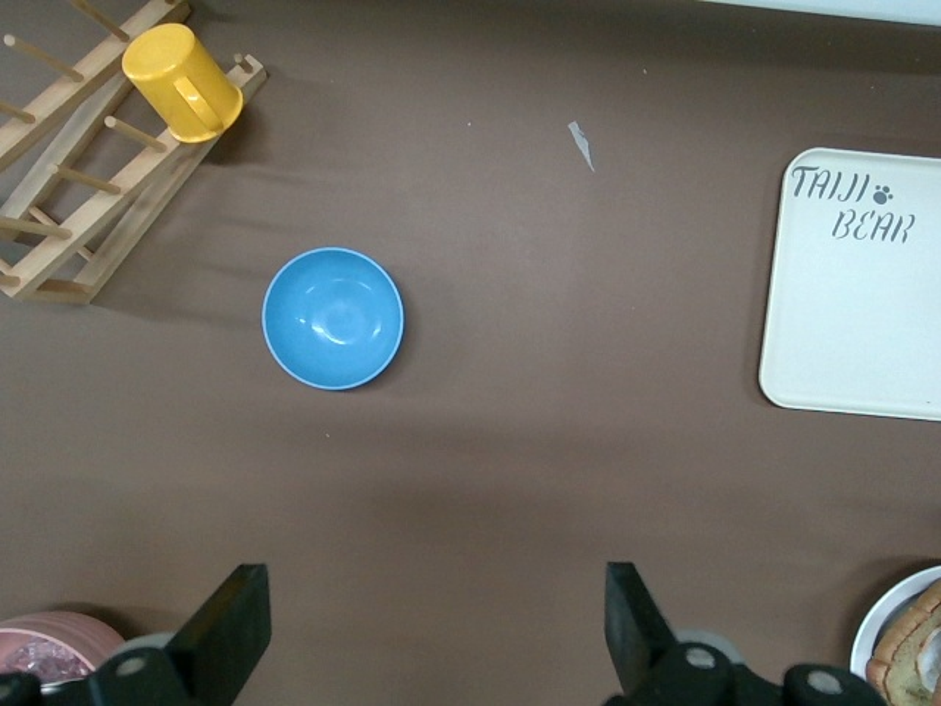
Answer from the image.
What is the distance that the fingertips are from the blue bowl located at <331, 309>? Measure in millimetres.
It measures 444 mm.
